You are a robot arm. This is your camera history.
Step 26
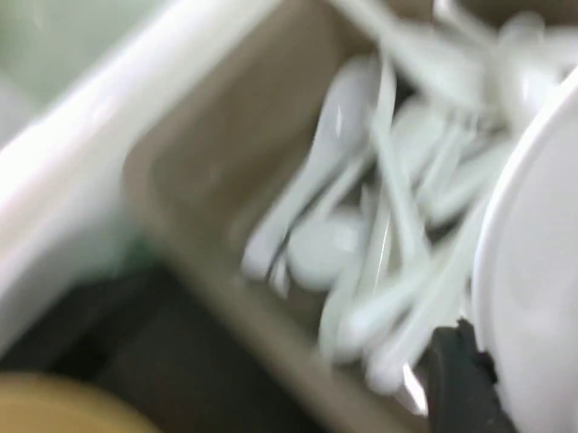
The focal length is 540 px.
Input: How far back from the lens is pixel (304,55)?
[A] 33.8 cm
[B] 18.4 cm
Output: [A] 33.8 cm
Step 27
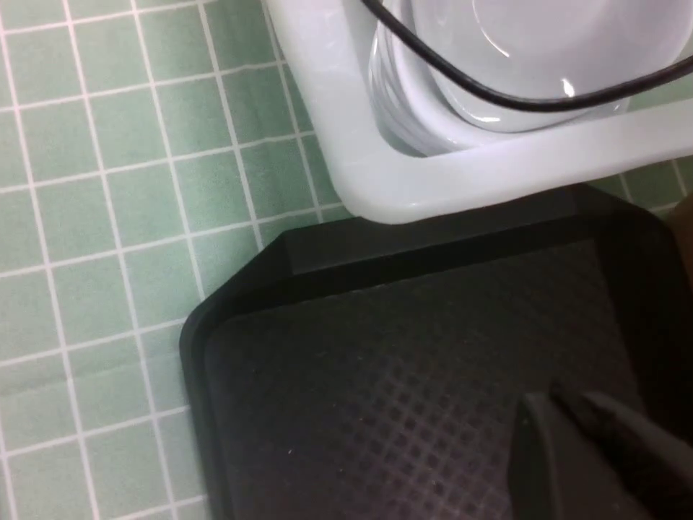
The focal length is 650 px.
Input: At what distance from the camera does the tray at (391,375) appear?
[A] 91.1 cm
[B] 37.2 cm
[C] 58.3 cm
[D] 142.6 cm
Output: [B] 37.2 cm
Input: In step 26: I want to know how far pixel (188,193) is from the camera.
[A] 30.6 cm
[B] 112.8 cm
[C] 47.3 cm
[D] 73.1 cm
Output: [A] 30.6 cm
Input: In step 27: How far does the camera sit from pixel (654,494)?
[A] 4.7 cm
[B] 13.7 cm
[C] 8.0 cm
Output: [C] 8.0 cm
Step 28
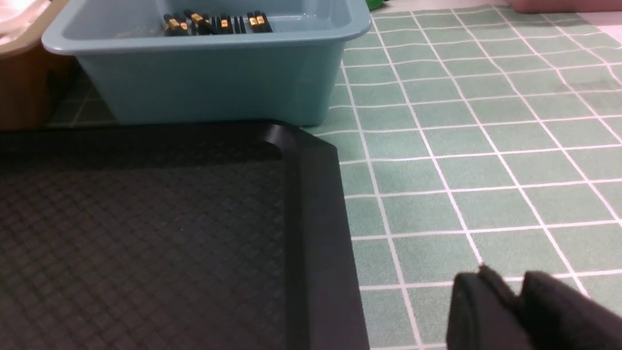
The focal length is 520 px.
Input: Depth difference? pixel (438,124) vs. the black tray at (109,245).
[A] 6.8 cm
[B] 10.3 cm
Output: [B] 10.3 cm
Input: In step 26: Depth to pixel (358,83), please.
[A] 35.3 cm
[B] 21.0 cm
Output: [A] 35.3 cm
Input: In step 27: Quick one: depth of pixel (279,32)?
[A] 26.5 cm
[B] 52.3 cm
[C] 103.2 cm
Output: [A] 26.5 cm
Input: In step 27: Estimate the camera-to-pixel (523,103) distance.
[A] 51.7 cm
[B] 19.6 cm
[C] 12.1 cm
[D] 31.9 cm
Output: [D] 31.9 cm
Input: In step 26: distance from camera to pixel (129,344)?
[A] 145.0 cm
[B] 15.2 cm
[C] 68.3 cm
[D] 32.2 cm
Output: [D] 32.2 cm
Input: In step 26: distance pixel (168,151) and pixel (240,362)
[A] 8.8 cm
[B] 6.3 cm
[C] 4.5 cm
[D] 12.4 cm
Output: [D] 12.4 cm
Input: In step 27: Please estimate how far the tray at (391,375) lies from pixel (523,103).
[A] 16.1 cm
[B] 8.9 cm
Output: [A] 16.1 cm
